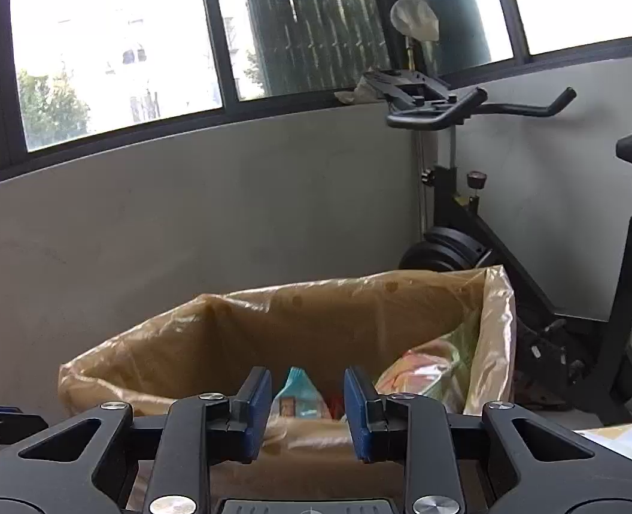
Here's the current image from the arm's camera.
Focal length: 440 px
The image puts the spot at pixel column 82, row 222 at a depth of one hundred eleven centimetres.
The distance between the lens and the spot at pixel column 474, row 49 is one hundred forty-one centimetres.
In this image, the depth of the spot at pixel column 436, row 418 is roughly nine centimetres.
